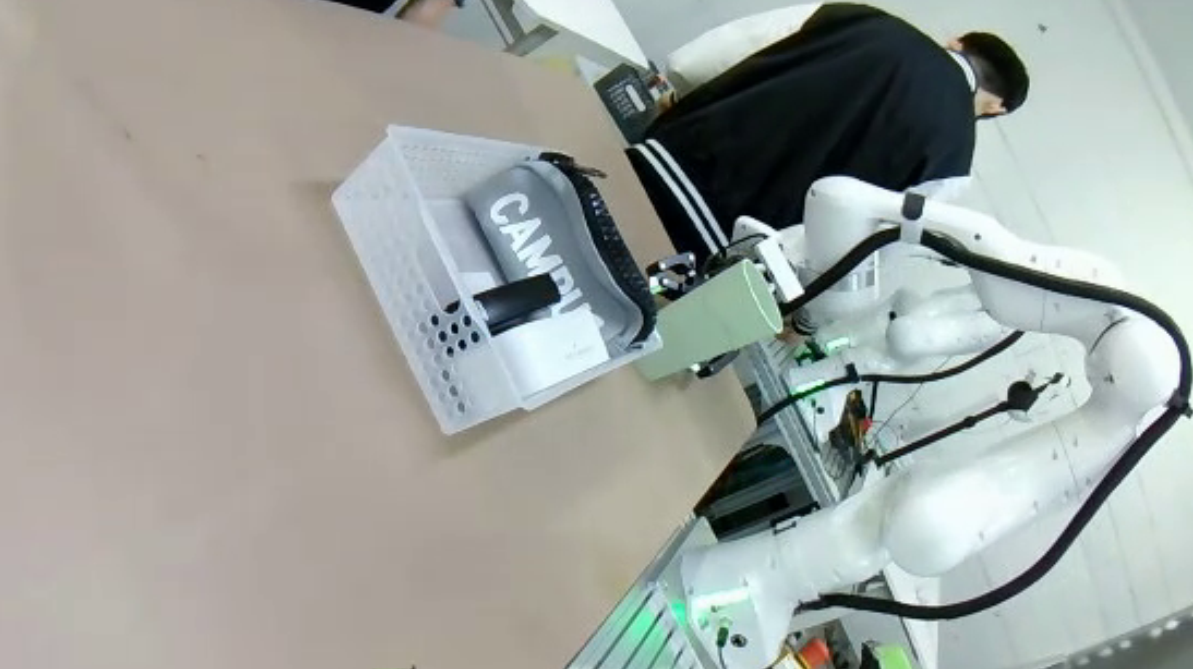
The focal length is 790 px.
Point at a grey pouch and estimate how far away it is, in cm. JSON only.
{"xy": [544, 216], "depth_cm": 68.6}
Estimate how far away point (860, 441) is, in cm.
226.2
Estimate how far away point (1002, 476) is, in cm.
80.0
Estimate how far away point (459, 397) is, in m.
0.526
